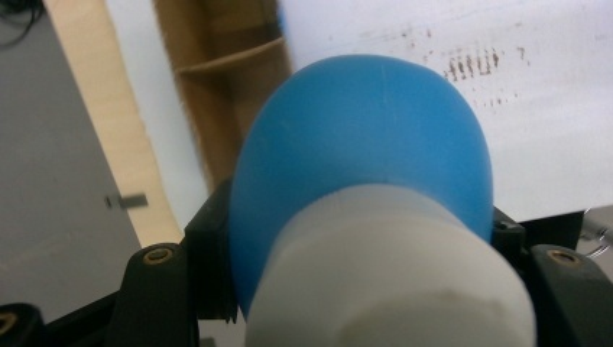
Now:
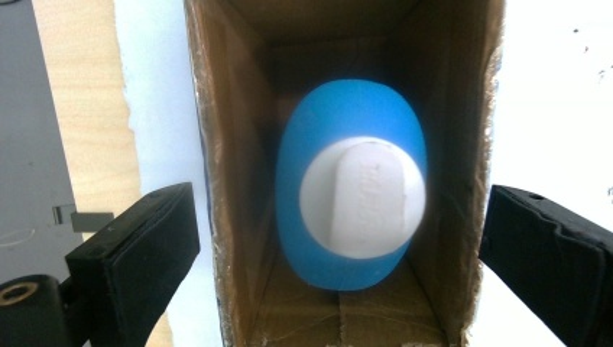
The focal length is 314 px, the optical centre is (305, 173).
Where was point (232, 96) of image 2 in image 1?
[201, 116]
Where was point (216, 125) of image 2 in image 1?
[196, 130]
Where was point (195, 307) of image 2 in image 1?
hidden
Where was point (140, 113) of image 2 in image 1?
[151, 127]
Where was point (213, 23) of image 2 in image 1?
[187, 90]
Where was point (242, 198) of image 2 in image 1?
[214, 160]
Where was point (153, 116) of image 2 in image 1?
[160, 127]
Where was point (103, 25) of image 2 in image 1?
[118, 75]
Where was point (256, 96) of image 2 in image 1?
[216, 110]
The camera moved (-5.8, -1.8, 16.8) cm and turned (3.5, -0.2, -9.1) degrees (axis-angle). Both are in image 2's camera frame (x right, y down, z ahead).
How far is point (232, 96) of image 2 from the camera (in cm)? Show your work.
Same point in image 1: (201, 116)
Lens distortion: small
Corrected for the turn = (201, 116) rotated by (-3.5, 0.2, 9.1) degrees = (212, 120)
Disparity in y = 120 - 96 = 24 px
Pixels from centre = 120 - 173 = -53 px
Depth = (focal length * move down - pixels from centre * move ahead) / disparity = (314 * (-1.8) - (-53) * 16.8) / 24 = (-565.2 - (-890.4)) / 24 = 325.2 / 24 = 13.5 cm
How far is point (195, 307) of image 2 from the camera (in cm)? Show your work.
Same point in image 1: hidden, so can't triangulate
Depth ≈ 30.1 cm
